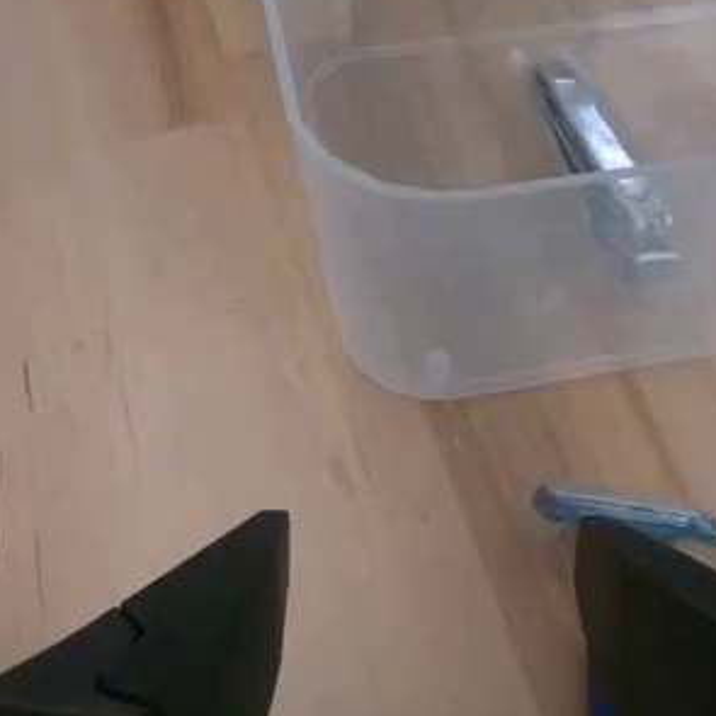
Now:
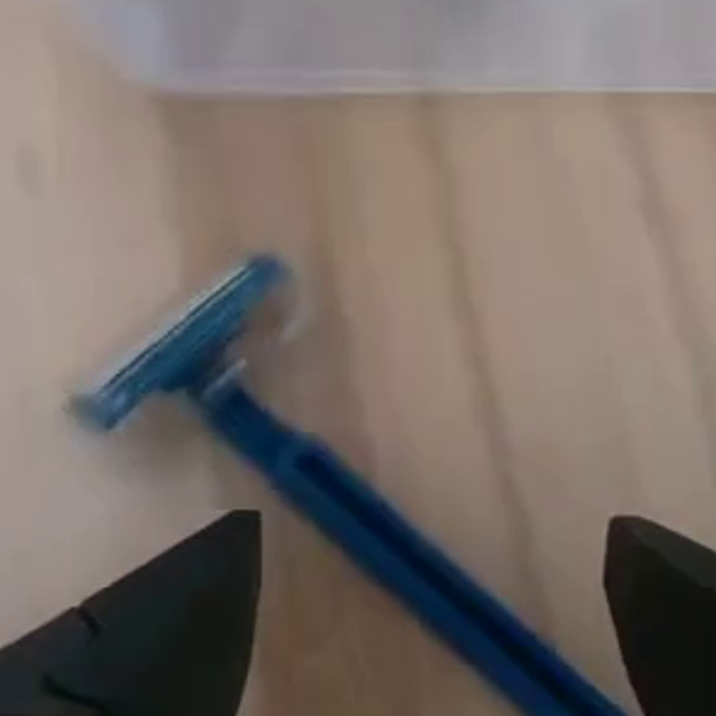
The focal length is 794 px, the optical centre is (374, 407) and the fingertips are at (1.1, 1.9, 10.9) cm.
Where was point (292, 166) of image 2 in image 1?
[535, 437]
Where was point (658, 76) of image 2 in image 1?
out of view
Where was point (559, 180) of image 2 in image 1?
out of view
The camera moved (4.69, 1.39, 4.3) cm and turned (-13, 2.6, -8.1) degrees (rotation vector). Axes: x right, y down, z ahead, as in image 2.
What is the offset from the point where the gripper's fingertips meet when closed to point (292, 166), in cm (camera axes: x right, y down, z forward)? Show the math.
Same point in image 1: (535, 437)
Lens distortion: small
With the camera's turn undone = (535, 437) rotated by (13, -2.6, 8.1) degrees = (507, 276)
Parallax in x = 507 - 292 = 215 px
Pixels from centre = 507 - 374 = 133 px
Depth = (focal length * move right - pixels from centre * move ahead) / parallax = (794 * 4.69 - 133 * 4.3) / 215 = (3723.86 - 571.9) / 215 = 3151.96 / 215 = 14.7 cm
Right of the camera = (x - centre x) * depth / focal length = (292 - 374) * 14.7 / 794 = -1.5 cm
Down from the camera = (y - centre y) * depth / focal length = (166 - 407) * 14.7 / 794 = -4.5 cm
From the fingertips = (right, down, depth) - fingertips = (-1.5, -4.5, 14.7) - (1.1, 1.9, 10.9) = (-2.6, -6.4, 3.8) cm
Would closing now pinch that exact spot? no
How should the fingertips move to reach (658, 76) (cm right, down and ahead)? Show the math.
Same point in image 1: out of view, so can't triangulate
Depth by eye: about 15.7 cm
Right of the camera = (x - centre x) * depth / focal length = (658 - 374) * 15.7 / 794 = 5.6 cm
Down from the camera = (y - centre y) * depth / focal length = (76 - 407) * 15.7 / 794 = -6.5 cm
From the fingertips = (right, down, depth) - fingertips = (5.6, -6.5, 15.7) - (1.1, 1.9, 10.9) = (4.5, -8.4, 4.8) cm
Would closing now pinch that exact spot? no
